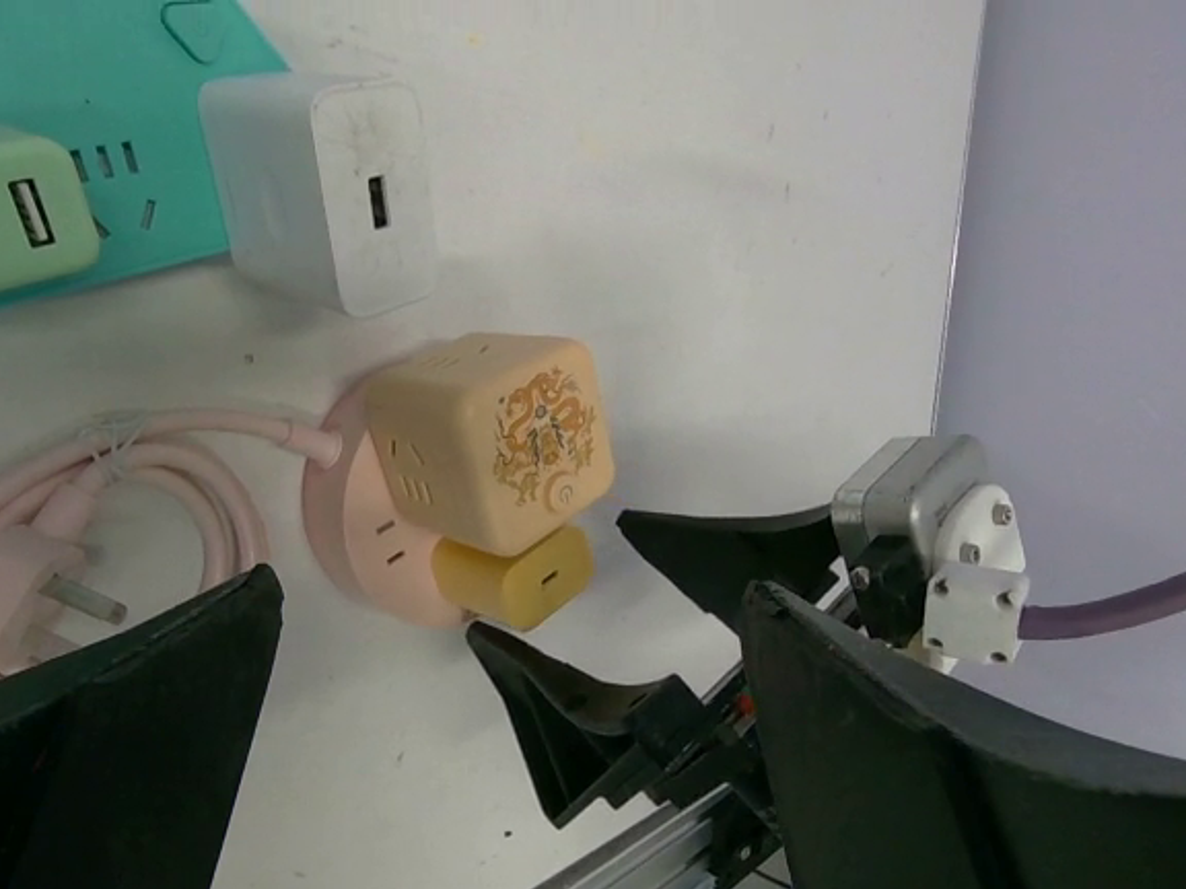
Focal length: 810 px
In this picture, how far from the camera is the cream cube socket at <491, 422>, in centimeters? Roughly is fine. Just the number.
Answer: 24
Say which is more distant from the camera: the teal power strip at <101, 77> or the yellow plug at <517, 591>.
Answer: yellow plug
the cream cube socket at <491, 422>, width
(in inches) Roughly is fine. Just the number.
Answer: 3
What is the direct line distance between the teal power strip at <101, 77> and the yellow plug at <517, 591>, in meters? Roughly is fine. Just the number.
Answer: 0.19
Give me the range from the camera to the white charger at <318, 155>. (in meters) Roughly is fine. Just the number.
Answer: 0.18
